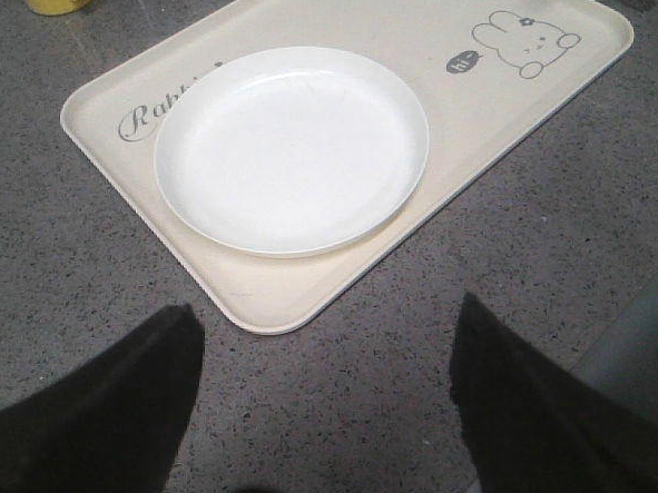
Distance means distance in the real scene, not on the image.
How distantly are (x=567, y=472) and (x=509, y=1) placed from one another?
0.460 meters

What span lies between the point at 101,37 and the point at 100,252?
226mm

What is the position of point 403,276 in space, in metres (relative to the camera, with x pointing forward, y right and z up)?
(0.326, 0.044, -0.018)

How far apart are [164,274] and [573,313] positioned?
24.0 cm

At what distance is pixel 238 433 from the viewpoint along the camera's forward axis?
28.5 cm

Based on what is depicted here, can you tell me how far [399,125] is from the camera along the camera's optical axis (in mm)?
377

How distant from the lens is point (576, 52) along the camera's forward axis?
415 mm

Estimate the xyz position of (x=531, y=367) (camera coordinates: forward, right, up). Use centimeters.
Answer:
(9.0, 3.3, -1.9)

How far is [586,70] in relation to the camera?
404 mm

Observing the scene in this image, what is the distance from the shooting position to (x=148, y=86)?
1.400 ft

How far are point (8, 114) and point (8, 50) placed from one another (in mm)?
84

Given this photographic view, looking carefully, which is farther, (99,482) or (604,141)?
(604,141)

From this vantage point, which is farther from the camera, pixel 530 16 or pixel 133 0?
pixel 133 0

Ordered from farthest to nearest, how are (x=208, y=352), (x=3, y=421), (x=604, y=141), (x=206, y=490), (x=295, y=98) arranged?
(x=295, y=98), (x=604, y=141), (x=208, y=352), (x=206, y=490), (x=3, y=421)

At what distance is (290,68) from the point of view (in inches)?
16.22

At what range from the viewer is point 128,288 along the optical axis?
33.4 cm

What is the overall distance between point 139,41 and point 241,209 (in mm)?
214

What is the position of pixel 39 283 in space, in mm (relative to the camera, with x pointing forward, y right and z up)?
(340, -179, -22)

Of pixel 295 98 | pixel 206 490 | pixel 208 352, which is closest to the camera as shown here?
pixel 206 490

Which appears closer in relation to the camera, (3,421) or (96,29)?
(3,421)

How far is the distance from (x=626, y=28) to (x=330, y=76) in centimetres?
23.0

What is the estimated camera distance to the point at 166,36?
0.465 meters

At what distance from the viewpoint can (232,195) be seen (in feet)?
1.181
